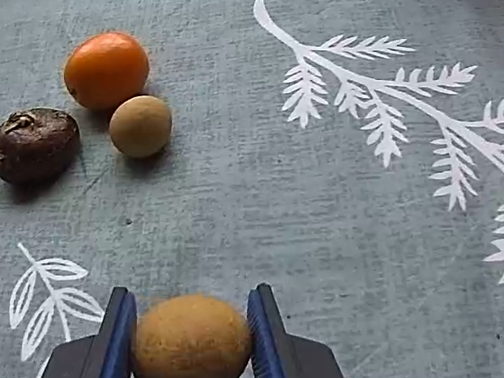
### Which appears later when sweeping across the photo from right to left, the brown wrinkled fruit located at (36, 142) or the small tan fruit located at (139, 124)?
the brown wrinkled fruit

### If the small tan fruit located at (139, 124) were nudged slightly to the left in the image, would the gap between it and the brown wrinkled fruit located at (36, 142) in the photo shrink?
yes

